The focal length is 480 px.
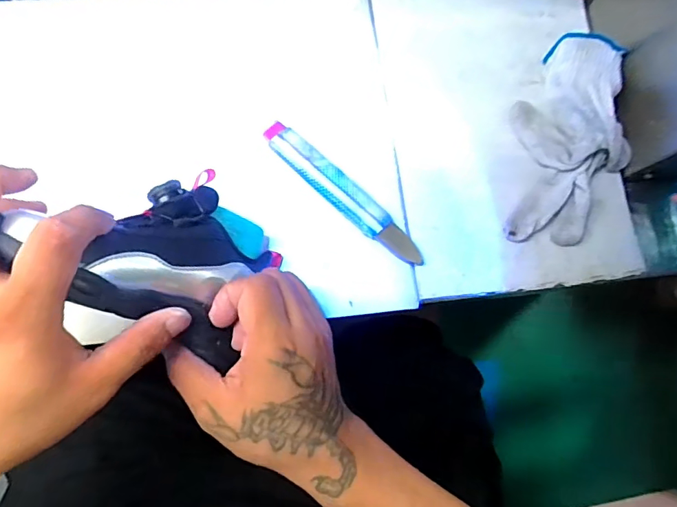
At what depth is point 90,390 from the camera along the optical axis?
0.258m

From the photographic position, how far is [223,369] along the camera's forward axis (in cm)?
31.3

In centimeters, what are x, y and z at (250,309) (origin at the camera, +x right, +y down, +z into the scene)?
(-5.3, 3.4, 28.8)

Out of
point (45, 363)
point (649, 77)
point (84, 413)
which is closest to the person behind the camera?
point (45, 363)

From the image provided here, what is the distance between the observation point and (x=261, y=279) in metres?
0.300

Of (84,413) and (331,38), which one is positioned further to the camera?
(331,38)

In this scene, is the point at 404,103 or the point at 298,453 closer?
the point at 298,453

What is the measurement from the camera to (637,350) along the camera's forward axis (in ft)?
3.938

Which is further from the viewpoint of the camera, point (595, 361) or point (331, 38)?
point (595, 361)

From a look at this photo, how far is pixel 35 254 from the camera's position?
0.748 feet

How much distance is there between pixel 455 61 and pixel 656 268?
0.851ft

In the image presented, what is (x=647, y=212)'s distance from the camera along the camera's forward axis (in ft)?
1.420

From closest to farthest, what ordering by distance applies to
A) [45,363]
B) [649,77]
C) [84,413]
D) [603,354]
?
[45,363], [84,413], [649,77], [603,354]

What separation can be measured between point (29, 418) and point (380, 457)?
0.667 feet

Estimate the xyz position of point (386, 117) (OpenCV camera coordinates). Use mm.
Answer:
(42, -120, 424)

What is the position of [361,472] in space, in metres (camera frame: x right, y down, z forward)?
(0.014, 0.137, 0.300)

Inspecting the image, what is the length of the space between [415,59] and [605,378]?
1.230 meters

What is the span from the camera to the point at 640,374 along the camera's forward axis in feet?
4.071

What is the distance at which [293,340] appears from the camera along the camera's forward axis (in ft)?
0.944

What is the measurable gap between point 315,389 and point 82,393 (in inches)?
5.04

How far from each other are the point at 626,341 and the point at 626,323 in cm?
4.5

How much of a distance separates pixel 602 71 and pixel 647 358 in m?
1.064

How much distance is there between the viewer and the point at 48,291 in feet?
0.758
